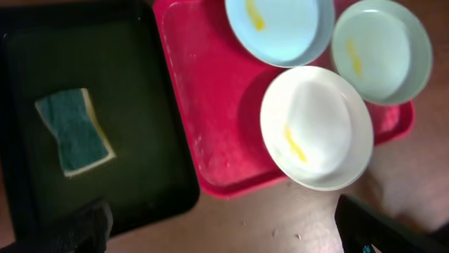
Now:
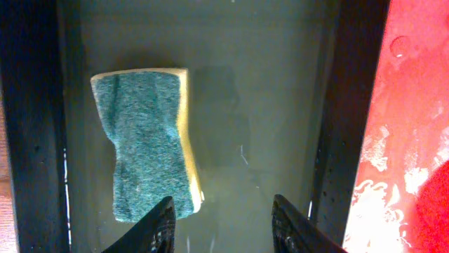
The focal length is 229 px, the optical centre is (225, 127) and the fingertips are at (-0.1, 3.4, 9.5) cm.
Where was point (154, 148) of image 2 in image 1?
[78, 127]
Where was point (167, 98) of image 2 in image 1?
[78, 101]
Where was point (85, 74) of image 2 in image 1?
[27, 102]
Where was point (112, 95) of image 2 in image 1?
[48, 105]
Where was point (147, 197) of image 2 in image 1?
[78, 151]
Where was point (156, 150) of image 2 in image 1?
[78, 128]
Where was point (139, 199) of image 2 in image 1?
[74, 154]
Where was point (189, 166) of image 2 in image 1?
[100, 134]
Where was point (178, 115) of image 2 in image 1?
[86, 108]
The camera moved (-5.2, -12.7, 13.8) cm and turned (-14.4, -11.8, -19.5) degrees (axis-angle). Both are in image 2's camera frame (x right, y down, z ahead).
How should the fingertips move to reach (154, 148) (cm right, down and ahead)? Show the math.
Match in image 1: (78, 127)
Lens distortion: small
Corrected for the turn = (78, 127) rotated by (14.4, 11.8, 19.5) degrees = (148, 32)
Disparity in y = 32 − 148 = -116 px
Pixels from centre = 32 − 127 = -95 px
Depth = (focal length × move down − pixels from centre × move ahead) ÷ disparity = (229 × (-12.7) − (-95) × 13.8) ÷ (-116) = (-2908.3 − (-1311)) ÷ (-116) = -1597.3 ÷ (-116) = 13.8 cm
Right of the camera = (x − centre x) × depth ÷ focal length = (154 − 225) × 13.8 ÷ 229 = -4.3 cm
Down from the camera = (y − centre y) × depth ÷ focal length = (148 − 127) × 13.8 ÷ 229 = 1.3 cm
From the fingertips = (right, down, depth) − fingertips = (-4.3, 1.3, 13.8) − (-0.1, 3.4, 9.5) = (-4.2, -2.1, 4.3) cm
Between the fingers? no
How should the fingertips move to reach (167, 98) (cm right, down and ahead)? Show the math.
Match in image 1: (78, 101)
Lens distortion: small
Corrected for the turn = (78, 101) rotated by (14.4, 11.8, 19.5) degrees = (154, 6)
Disparity in y = 6 − 98 = -92 px
Pixels from centre = 6 − 127 = -121 px
Depth = (focal length × move down − pixels from centre × move ahead) ÷ disparity = (229 × (-12.7) − (-121) × 13.8) ÷ (-92) = (-2908.3 − (-1669.8)) ÷ (-92) = -1238.5 ÷ (-92) = 13.5 cm
Right of the camera = (x − centre x) × depth ÷ focal length = (167 − 225) × 13.5 ÷ 229 = -3.4 cm
Down from the camera = (y − centre y) × depth ÷ focal length = (98 − 127) × 13.5 ÷ 229 = -1.7 cm
From the fingertips = (right, down, depth) − fingertips = (-3.4, -1.7, 13.5) − (-0.1, 3.4, 9.5) = (-3.3, -5.1, 4.0) cm
Between the fingers? no
